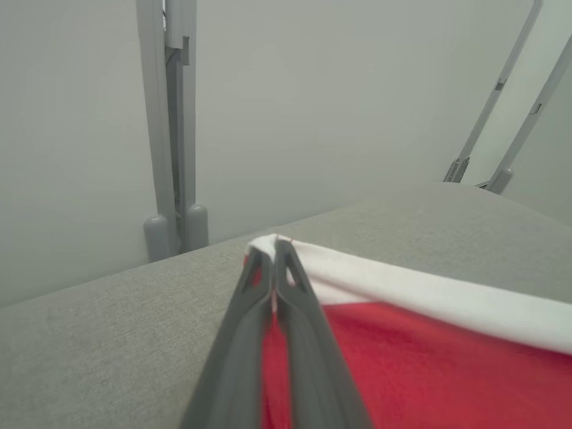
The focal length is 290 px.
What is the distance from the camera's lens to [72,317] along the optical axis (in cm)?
17.2

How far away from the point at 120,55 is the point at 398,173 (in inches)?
29.13

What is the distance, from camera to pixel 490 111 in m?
0.98

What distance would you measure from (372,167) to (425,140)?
0.706ft

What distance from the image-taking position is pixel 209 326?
178mm

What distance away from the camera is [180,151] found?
1.477ft

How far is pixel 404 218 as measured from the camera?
1.176ft

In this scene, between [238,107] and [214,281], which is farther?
[238,107]

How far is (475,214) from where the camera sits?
1.351 ft

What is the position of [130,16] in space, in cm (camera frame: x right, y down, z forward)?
(-17.6, -22.5, 32.7)

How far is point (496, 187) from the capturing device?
1.00m

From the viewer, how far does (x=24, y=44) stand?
282 mm

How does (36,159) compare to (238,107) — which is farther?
(238,107)

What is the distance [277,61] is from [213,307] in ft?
1.35

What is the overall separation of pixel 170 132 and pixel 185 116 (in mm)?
32

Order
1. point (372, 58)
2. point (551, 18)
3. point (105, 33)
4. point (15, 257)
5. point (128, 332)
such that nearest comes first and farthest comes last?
point (128, 332) → point (105, 33) → point (15, 257) → point (372, 58) → point (551, 18)

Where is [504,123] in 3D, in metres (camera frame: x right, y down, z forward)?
(0.718, -0.299, 0.966)

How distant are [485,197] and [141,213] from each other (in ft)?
1.82

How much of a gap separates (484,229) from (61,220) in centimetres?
55.9

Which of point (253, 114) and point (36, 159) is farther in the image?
point (253, 114)

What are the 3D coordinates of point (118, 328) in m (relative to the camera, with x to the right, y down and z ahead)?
(-0.101, 0.069, 0.169)

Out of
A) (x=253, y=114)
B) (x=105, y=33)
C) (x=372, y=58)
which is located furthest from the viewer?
(x=372, y=58)

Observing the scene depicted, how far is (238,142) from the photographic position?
503 mm
